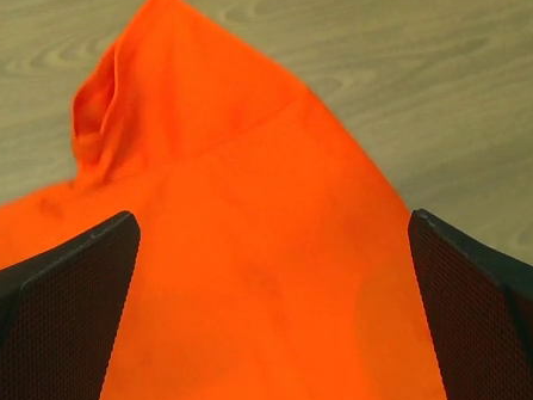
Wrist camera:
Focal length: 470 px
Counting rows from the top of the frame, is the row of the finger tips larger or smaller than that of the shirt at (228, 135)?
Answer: The row number is larger for the finger tips.
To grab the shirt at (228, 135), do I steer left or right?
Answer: My answer: left.
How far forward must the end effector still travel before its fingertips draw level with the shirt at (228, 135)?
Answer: 15.8 cm forward.
